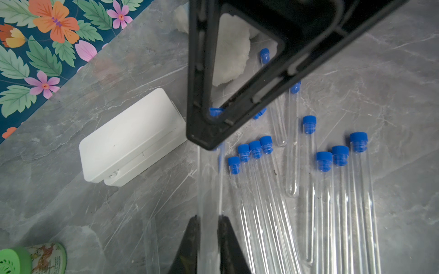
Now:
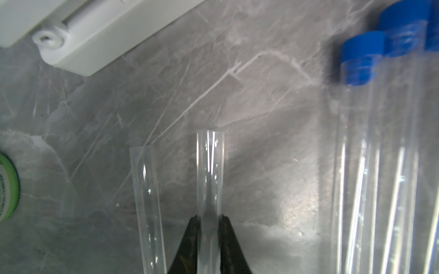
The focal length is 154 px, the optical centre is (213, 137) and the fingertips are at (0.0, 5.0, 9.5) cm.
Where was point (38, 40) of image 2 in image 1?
[107, 177]
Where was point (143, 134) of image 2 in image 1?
[149, 212]
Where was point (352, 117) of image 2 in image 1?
[240, 186]
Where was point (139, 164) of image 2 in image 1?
[146, 230]
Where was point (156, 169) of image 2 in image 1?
[156, 231]
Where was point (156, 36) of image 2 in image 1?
[156, 163]
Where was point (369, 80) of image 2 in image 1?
[238, 172]
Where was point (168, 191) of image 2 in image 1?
[163, 244]
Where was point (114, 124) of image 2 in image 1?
[133, 209]
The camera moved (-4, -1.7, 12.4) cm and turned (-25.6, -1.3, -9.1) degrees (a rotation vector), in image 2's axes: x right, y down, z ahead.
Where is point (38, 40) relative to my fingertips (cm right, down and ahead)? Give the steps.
In image 1: (107, 177)
Lens distortion: small
With the camera's turn undone = (107, 177) rotated by (25.6, 1.3, 9.1) degrees = (112, 90)
Parallax in x = 112 - 38 = 74 px
Pixels from centre = 112 - 213 = -101 px
Depth = (focal length · move right - pixels from centre · move ahead) / parallax = (154 · (-4) - (-101) · 12.4) / 74 = (-616 - (-1252.4)) / 74 = 636.4 / 74 = 8.6 cm
Right of the camera ≈ -9.8 cm
Down from the camera ≈ -5.1 cm
Offset = (right, down, depth) - fingertips = (-9.8, -5.1, 8.6) - (0.0, 5.0, 9.5) = (-9.8, -10.1, -0.9) cm
Between the fingers? no
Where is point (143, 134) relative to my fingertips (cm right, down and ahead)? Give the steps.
In image 1: (149, 212)
Lens distortion: small
With the camera's turn undone = (149, 212) rotated by (25.6, 1.3, 9.1) degrees = (154, 129)
Parallax in x = 154 - 143 = 11 px
Pixels from centre = 154 - 213 = -59 px
Depth = (focal length · move right - pixels from centre · move ahead) / parallax = (154 · (-4) - (-59) · 12.4) / 11 = (-616 - (-731.6)) / 11 = 115.6 / 11 = 10.5 cm
Right of the camera = (x - centre x) · depth / focal length = (143 - 213) · 10.5 / 154 = -4.8 cm
Down from the camera = (y - centre y) · depth / focal length = (134 - 137) · 10.5 / 154 = -0.2 cm
Offset = (right, down, depth) - fingertips = (-4.8, -0.2, 10.5) - (0.0, 5.0, 9.5) = (-4.8, -5.2, 1.0) cm
Between the fingers? no
